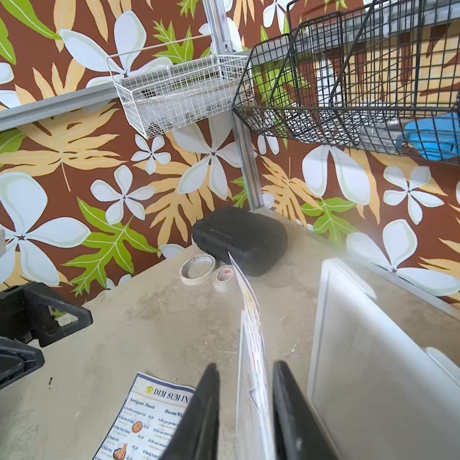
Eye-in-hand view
<question>Need the left-right offset of the menus at pixel (152, 411) wrt the fingertips. Use inches.</question>
<answer>left: 5.6 inches</answer>
<question>From the fingertips, how far forward (along the gripper axis) is the menus at pixel (152, 411), in inches?</question>
<answer>6.9 inches</answer>
<question>In the image, to point at the menus at pixel (152, 411), up or down for the end effector?</question>
<answer>down</answer>
